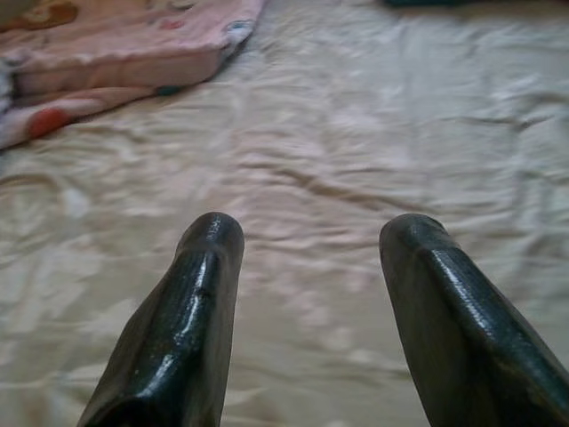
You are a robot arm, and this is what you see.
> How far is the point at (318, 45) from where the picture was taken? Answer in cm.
Maybe 78.0 cm.
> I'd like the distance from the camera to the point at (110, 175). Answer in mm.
About 498 mm from the camera.
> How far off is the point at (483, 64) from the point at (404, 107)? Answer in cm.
Looks like 23.3 cm.
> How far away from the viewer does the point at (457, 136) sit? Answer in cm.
It's 53.0 cm away.
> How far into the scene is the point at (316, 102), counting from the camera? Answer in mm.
The camera is 618 mm from the point at (316, 102).
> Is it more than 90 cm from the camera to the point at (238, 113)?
nope
